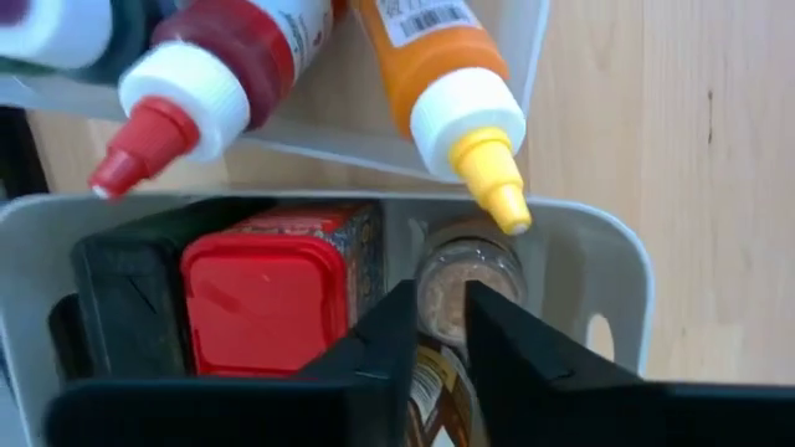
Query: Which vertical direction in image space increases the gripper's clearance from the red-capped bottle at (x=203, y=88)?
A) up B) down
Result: B) down
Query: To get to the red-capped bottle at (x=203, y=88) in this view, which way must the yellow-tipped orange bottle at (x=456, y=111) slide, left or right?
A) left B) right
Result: A) left
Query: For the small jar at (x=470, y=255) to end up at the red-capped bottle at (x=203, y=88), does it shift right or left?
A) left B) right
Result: A) left
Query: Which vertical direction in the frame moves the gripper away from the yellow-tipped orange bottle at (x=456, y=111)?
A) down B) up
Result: A) down
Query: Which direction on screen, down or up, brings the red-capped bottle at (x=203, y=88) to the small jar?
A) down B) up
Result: A) down
